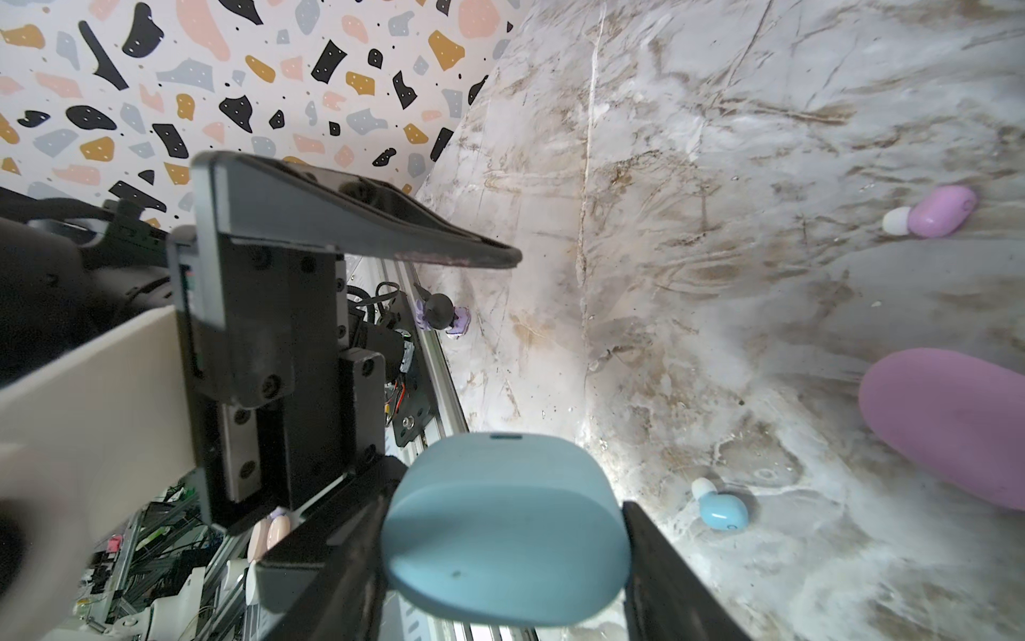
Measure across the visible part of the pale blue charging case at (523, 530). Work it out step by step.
Actual size ≈ 5.5 cm
Edge pixels: (382, 530), (625, 530)
Apparent size = 625 − 382 = 243 px
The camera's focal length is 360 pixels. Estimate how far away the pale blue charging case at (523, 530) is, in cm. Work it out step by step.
Distance = focal length × actual size / apparent size = 360 × 5.5 / 243 = 8.1 cm
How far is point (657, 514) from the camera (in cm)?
21.0
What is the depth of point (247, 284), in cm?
10.8
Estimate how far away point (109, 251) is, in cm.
17.9
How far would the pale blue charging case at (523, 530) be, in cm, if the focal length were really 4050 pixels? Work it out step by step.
Distance = focal length × actual size / apparent size = 4050 × 5.5 / 243 = 91.7 cm
